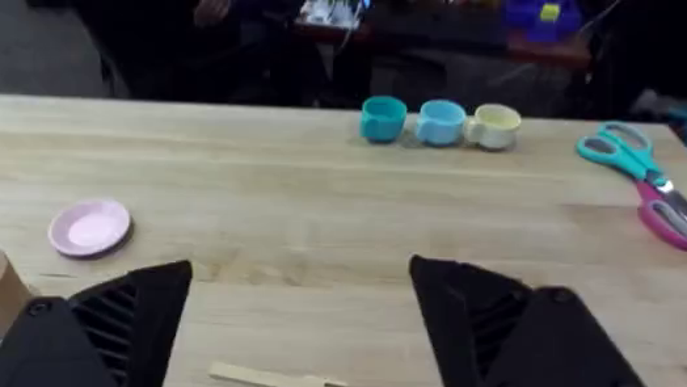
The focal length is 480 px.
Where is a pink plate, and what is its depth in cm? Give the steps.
Position in the image: (89, 227)
Opposite edges: (50, 242), (130, 215)
Apparent span = √((130 − 50)² + (242 − 215)²) = 84 px
Real span ≈ 8.1 cm
Distance = focal length × real span / apparent span = 480 × 8.1 / 84 = 46.3 cm
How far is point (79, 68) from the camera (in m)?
2.754
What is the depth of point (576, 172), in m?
0.594
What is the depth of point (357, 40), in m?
1.145
